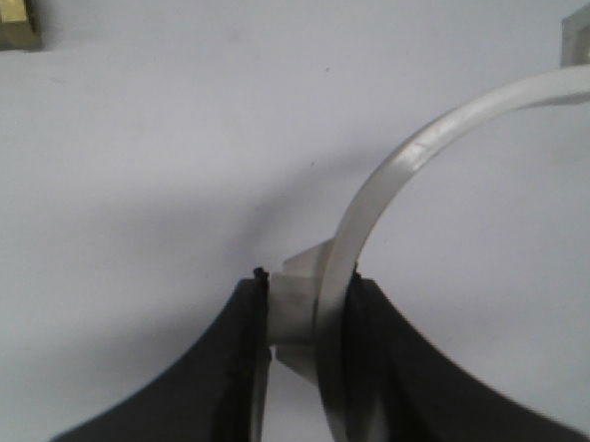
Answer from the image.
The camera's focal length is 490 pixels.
In three-dimensional space, how far apart are the surface at (404, 366) and the surface at (16, 374)? Give it in cm. Reply in plain English.
The segment joining the surface at (404, 366) and the surface at (16, 374) has a length of 18.5 cm.
Determine whether the surface at (404, 366) or the surface at (16, 374) is closer to the camera. Reply in plain English.
Between the surface at (404, 366) and the surface at (16, 374), the one closer to the camera is the surface at (404, 366).
Depth of the surface at (134, 283) from the viewer? Give it in cm. Reply in plain English.
In camera coordinates, the surface at (134, 283) has a depth of 21.7 cm.
From the camera, how far is the surface at (165, 54)? Give it in cm. Reply in plain English.
The distance from the camera to the surface at (165, 54) comes out to 22.4 cm.
